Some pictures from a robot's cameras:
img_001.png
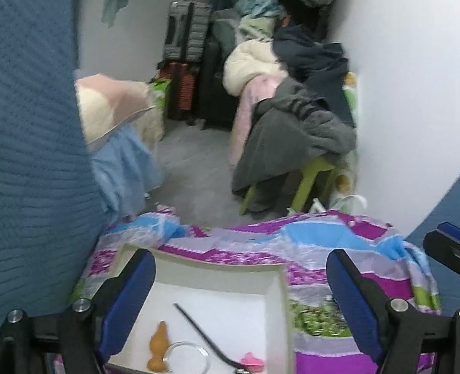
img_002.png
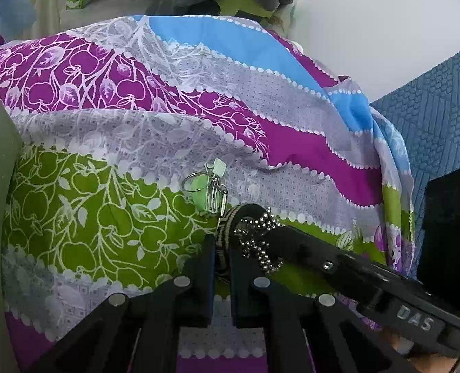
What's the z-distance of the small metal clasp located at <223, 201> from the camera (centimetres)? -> 13.6 cm.
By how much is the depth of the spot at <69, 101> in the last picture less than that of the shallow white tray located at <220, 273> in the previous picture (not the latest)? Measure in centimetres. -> 28.3 cm.
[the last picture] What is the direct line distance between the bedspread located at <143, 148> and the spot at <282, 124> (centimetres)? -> 14.9 cm.
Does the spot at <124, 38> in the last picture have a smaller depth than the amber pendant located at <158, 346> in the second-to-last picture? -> Yes.
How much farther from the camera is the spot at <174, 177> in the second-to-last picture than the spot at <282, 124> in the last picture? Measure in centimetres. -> 114.0 cm.
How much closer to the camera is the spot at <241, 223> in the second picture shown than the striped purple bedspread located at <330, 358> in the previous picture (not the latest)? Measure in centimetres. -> 22.9 cm.
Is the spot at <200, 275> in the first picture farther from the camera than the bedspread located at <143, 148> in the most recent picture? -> Yes.
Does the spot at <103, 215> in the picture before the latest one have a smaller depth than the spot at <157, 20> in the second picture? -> No.
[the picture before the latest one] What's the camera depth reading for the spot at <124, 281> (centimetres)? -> 8.8 cm.
